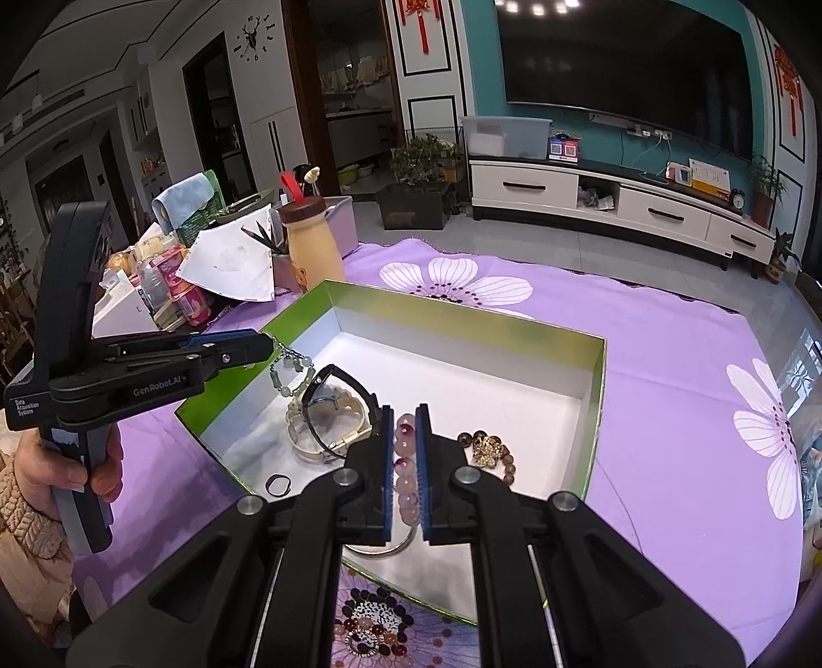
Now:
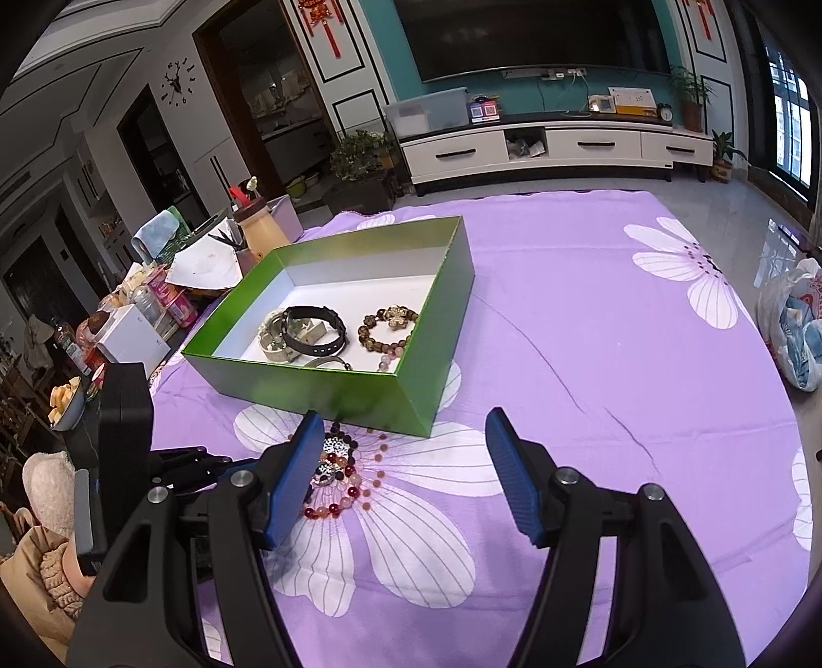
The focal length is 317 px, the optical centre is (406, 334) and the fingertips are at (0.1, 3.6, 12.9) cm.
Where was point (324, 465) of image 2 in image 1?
[366, 634]
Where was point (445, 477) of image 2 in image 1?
out of view
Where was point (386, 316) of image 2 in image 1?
[472, 448]
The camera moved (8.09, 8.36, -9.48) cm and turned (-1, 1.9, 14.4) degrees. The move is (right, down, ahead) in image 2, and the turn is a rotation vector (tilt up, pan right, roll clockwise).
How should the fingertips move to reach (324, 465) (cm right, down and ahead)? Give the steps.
In image 1: (366, 634)
Lens distortion: too large to triangulate
Estimated depth ~ 22.9 cm
Right of the camera ~ -6.4 cm
Down from the camera ~ 10.4 cm
Offset = (right, down, depth) - fingertips = (-6.4, 10.4, 22.9) - (0.1, 3.6, 12.9) = (-6.5, 6.8, 10.0) cm
Between the fingers? no
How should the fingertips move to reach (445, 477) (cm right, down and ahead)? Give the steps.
In image 1: out of view, so can't triangulate
Estimated depth ~ 19.6 cm
Right of the camera ~ 2.6 cm
Down from the camera ~ 9.6 cm
Offset = (right, down, depth) - fingertips = (2.6, 9.6, 19.6) - (0.1, 3.6, 12.9) = (2.5, 6.0, 6.7) cm
Between the fingers? no
